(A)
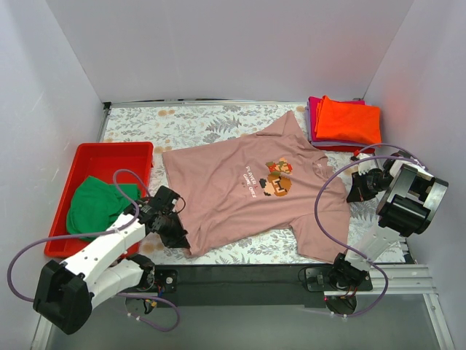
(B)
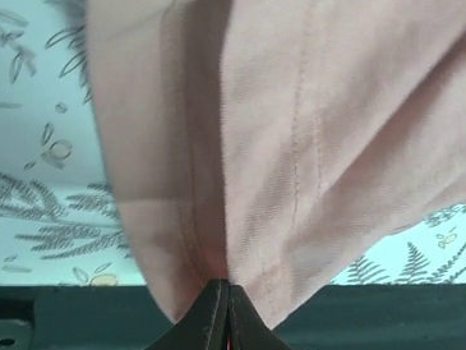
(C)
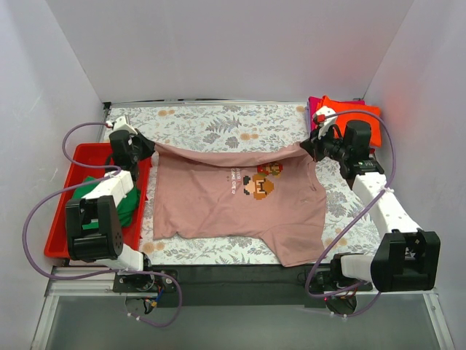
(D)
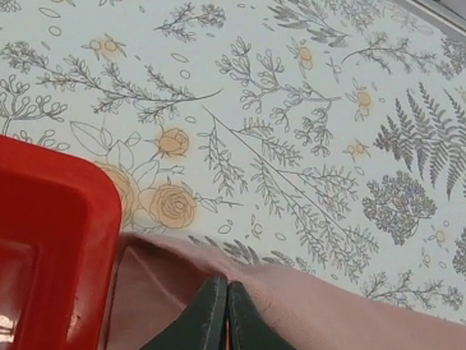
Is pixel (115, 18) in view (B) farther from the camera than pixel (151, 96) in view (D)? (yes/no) no
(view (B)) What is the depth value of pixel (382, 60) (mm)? 156 mm
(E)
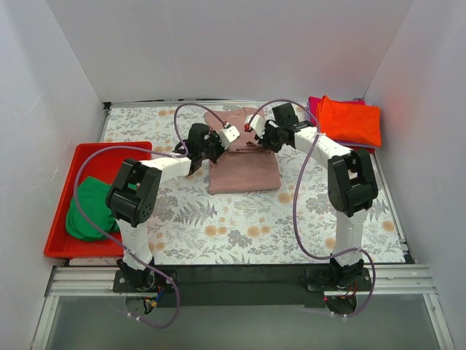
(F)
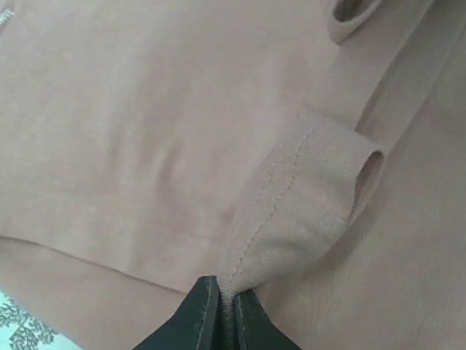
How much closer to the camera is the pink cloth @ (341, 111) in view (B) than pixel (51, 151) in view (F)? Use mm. 95 mm
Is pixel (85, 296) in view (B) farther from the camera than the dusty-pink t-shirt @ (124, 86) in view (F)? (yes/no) no
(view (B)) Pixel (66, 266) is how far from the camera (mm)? 175 mm
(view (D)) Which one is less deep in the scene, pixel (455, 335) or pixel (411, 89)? pixel (455, 335)
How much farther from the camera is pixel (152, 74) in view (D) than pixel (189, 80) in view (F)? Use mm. 68 mm
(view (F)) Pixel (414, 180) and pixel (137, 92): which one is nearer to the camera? pixel (414, 180)
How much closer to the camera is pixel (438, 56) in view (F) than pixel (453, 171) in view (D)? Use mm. 222 mm
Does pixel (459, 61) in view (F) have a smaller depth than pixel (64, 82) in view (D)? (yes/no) yes
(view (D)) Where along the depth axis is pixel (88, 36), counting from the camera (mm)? 299 mm
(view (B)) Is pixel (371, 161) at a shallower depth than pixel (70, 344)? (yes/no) yes
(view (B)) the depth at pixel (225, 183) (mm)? 155 mm
